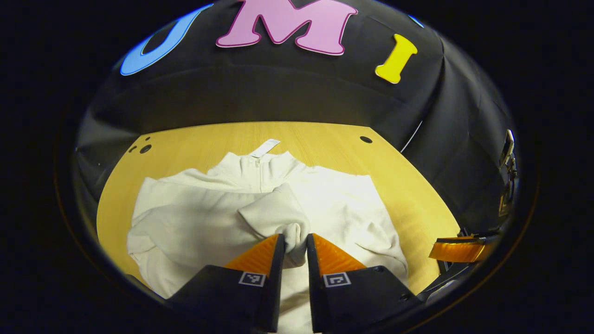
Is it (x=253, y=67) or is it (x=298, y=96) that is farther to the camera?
(x=298, y=96)

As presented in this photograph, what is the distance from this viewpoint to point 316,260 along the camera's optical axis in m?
0.09

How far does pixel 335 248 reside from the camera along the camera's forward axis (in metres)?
0.10

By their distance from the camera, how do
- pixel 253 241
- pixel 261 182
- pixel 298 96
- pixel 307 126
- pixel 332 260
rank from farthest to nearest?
pixel 307 126
pixel 298 96
pixel 261 182
pixel 253 241
pixel 332 260

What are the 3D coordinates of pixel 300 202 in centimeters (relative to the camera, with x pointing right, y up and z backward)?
(0.7, -6.1, -25.0)

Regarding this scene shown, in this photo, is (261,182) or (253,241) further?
(261,182)

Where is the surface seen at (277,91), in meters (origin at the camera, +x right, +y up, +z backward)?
(-0.059, 0.285, -0.405)

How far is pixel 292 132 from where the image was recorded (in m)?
0.47

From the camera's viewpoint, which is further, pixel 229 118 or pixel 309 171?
pixel 229 118

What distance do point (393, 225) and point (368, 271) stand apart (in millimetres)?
224

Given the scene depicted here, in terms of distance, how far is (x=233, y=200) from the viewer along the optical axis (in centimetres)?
23.8

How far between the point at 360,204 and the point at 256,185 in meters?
0.20

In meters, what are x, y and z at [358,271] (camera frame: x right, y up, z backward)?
(0.036, -0.066, -0.062)

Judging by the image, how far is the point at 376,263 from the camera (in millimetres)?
158

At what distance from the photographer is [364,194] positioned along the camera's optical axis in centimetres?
26.3

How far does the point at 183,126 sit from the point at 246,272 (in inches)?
23.81

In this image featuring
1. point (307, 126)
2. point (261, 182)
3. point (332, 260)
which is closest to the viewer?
point (332, 260)

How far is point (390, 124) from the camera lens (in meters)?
0.58

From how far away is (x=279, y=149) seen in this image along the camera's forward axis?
1.275 ft

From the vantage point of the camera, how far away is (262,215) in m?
0.18

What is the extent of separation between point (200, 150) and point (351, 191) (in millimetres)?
404

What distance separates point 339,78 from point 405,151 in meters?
0.60

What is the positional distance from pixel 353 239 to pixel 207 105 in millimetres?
561
